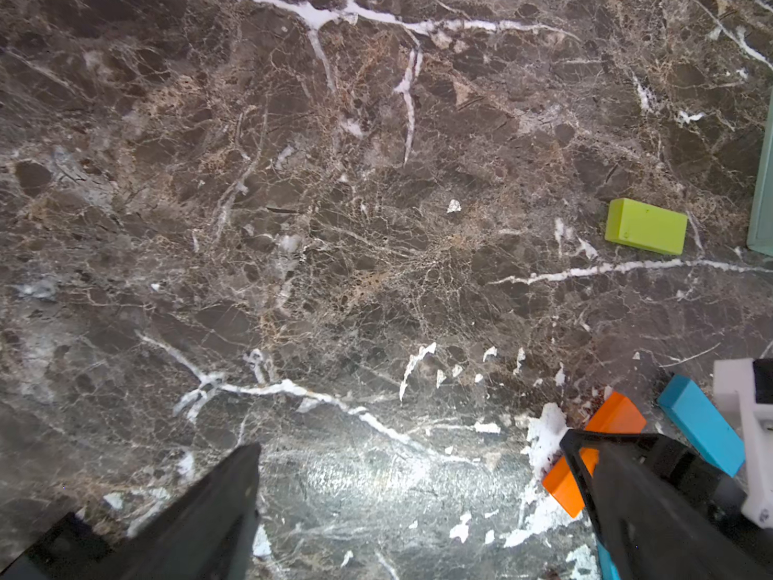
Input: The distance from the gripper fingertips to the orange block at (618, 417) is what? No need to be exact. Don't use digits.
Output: two hundred twenty-five millimetres
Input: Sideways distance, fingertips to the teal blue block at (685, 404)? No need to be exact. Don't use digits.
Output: right two hundred four millimetres
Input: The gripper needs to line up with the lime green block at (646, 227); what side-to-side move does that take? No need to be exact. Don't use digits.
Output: right one hundred sixty-six millimetres
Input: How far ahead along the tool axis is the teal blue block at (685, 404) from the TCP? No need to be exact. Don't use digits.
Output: one hundred forty millimetres
